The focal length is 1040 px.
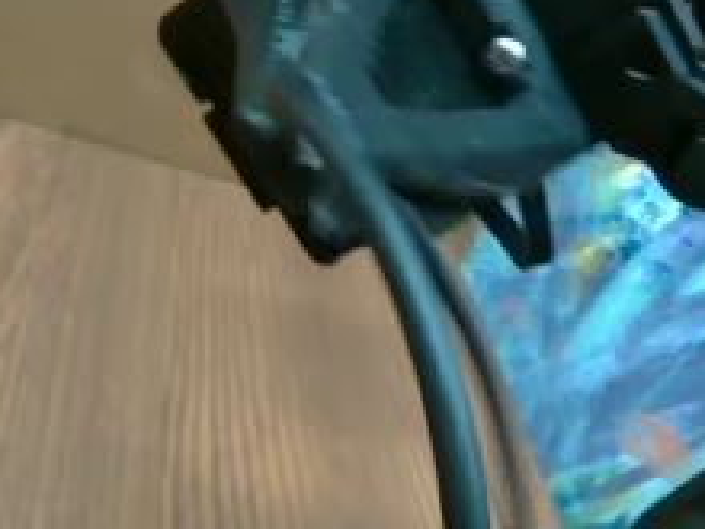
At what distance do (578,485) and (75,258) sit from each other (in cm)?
71.9

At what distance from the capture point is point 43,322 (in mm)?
672

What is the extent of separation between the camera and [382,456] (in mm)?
676

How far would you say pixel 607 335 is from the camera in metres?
1.12

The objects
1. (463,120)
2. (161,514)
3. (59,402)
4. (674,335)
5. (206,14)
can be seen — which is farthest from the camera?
(674,335)

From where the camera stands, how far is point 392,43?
0.605ft

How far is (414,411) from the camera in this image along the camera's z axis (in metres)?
0.73

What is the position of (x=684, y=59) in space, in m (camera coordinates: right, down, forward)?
(0.072, -0.045, 0.220)

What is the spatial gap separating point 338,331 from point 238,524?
23.4cm

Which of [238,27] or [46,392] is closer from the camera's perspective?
[238,27]

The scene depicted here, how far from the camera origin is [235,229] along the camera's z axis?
0.86 metres

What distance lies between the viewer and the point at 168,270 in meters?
0.78

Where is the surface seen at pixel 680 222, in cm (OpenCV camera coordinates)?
(34.3, -4.4, 105.5)

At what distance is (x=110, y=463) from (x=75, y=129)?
391mm

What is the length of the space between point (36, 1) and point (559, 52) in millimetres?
704

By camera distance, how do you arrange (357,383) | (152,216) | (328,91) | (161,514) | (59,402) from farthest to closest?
(152,216) > (357,383) > (59,402) > (161,514) > (328,91)

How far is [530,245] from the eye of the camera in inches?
10.13

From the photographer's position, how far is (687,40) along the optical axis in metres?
0.22

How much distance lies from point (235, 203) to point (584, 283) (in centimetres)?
39.3

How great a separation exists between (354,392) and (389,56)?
55.7 cm

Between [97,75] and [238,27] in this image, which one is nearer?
[238,27]

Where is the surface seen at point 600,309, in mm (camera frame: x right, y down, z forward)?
(268, 48, 1099)

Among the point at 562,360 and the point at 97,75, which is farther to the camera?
the point at 562,360
